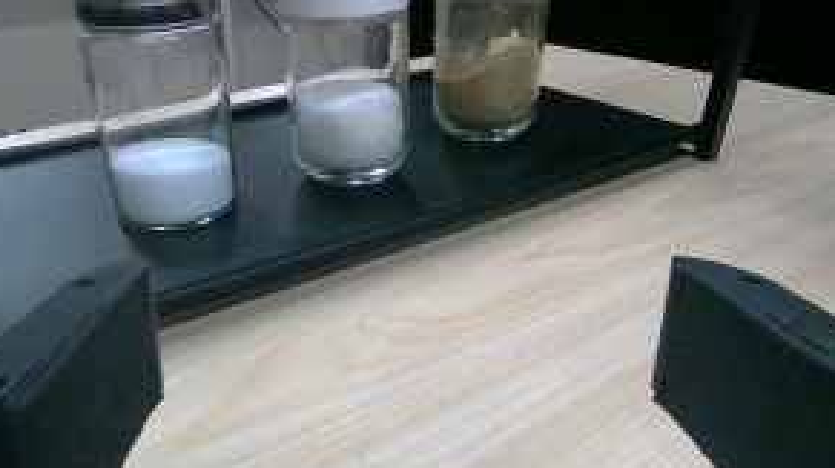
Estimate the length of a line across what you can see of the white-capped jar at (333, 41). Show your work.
True size ≈ 5.5 cm
Opposite edges: (289, 43), (410, 39)
Apparent size = √((410 - 289)² + (43 - 39)²) = 121 px
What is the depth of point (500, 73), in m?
0.328
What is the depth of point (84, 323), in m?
0.077
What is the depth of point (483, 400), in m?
0.188
